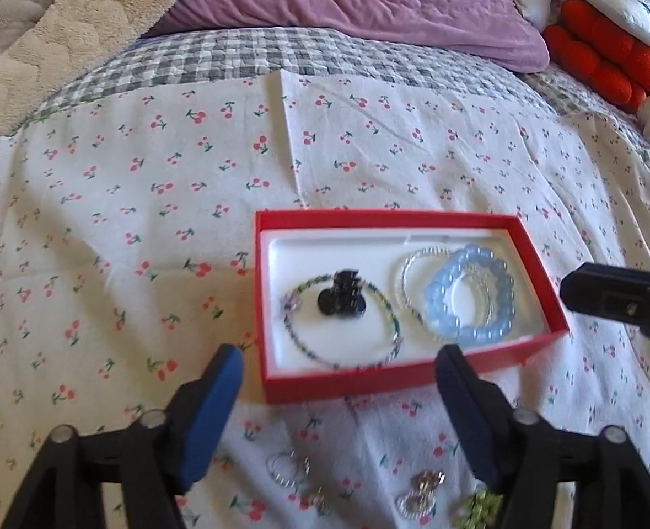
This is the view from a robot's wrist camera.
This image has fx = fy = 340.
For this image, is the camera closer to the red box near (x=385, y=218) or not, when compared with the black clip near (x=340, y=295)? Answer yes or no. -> no
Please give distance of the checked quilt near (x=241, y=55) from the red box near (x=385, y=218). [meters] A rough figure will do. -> I get 0.27 meters.
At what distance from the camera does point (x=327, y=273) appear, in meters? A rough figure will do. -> Roughly 0.19 meters from the viewpoint.
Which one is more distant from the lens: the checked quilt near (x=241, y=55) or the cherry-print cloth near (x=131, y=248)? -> The checked quilt is further away.
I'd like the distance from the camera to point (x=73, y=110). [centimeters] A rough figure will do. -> Roughly 25 centimeters from the viewpoint.
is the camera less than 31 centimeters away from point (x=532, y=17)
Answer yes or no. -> no
